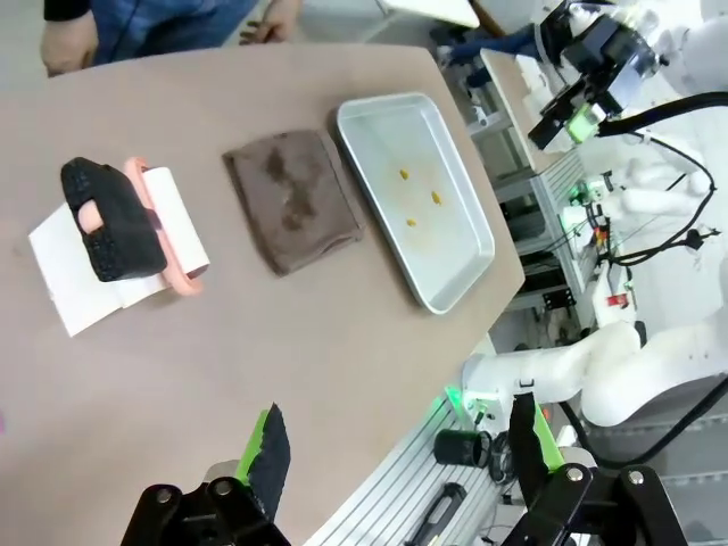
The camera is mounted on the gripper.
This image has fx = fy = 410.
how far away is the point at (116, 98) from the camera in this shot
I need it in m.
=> About 0.366 metres.
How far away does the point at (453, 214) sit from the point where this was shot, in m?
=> About 0.759 metres.
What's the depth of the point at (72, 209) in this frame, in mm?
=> About 206 millimetres.
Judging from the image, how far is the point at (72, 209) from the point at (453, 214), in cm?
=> About 65.7 centimetres.
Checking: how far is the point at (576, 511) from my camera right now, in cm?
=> About 7.6 centimetres.
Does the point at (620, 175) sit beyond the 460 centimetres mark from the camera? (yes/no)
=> No.
